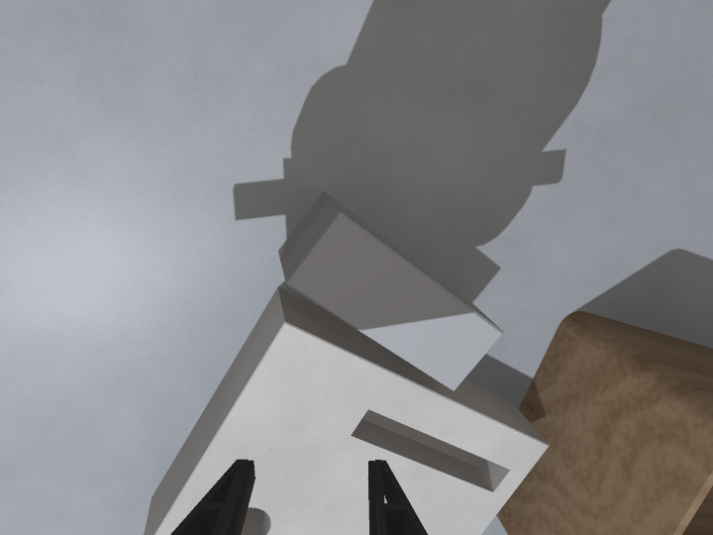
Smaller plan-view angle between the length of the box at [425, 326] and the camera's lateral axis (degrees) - 39°
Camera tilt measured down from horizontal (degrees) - 67°
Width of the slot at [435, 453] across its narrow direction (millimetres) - 12 millimeters
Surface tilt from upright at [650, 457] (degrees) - 0°
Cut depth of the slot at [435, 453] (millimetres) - 16 millimeters
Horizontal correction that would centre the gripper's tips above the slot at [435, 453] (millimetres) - 73 millimeters
